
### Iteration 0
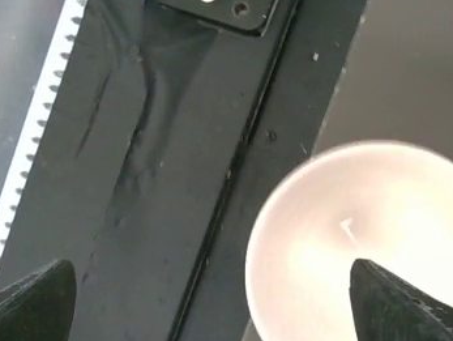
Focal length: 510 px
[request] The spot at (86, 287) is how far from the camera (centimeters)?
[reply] 30.2
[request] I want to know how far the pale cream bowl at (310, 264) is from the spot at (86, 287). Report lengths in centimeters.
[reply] 13.6

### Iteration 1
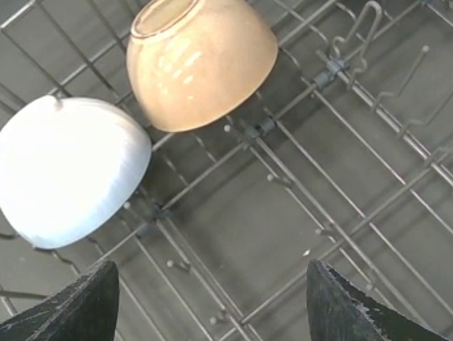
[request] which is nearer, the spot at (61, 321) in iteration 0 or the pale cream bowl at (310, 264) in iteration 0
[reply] spot at (61, 321) in iteration 0
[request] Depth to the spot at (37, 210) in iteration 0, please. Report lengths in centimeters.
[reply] 30.6

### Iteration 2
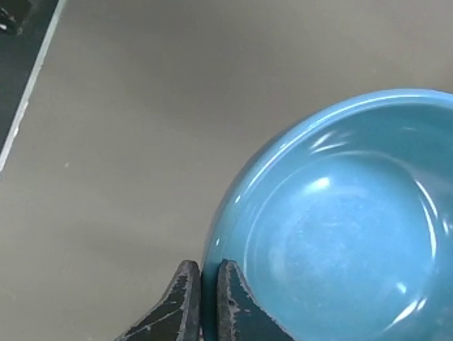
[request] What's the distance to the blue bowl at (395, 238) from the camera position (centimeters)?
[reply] 18.5
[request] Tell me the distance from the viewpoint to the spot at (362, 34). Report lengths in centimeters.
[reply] 43.2
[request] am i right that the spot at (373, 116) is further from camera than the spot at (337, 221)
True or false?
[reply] false
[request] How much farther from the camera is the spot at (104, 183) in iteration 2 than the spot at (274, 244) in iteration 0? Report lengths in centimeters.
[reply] 9.0
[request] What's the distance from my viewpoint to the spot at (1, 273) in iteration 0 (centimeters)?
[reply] 30.9

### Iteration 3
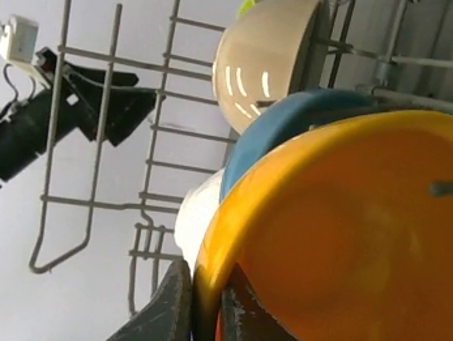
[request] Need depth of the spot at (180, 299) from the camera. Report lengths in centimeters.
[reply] 11.0
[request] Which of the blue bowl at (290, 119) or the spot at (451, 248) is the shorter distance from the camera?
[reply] spot at (451, 248)
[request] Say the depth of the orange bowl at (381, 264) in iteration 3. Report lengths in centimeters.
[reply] 18.1
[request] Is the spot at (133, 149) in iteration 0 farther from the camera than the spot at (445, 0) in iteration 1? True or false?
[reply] false

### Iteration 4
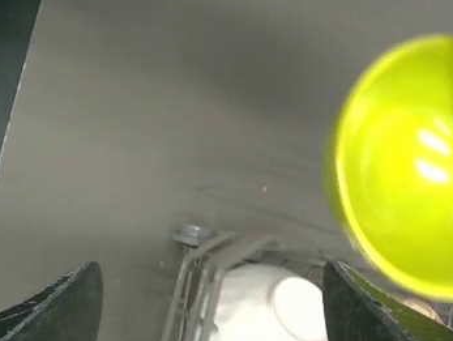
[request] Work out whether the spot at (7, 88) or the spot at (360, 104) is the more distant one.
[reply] spot at (7, 88)
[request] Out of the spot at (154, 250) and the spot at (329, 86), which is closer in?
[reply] spot at (154, 250)
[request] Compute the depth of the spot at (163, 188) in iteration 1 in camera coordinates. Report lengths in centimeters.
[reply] 44.2

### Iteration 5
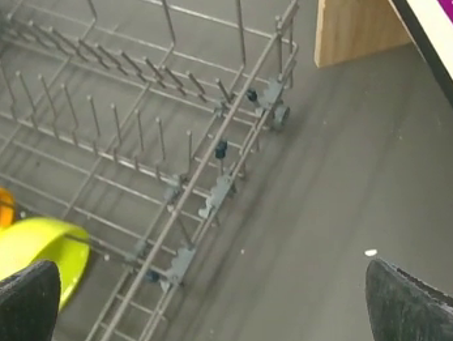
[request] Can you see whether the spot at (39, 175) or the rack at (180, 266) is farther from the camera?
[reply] spot at (39, 175)
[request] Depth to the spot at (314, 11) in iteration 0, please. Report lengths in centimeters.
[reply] 30.9
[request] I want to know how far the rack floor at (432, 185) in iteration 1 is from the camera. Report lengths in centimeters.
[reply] 40.4
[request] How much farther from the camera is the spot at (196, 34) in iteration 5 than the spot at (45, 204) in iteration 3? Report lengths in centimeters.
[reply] 23.2
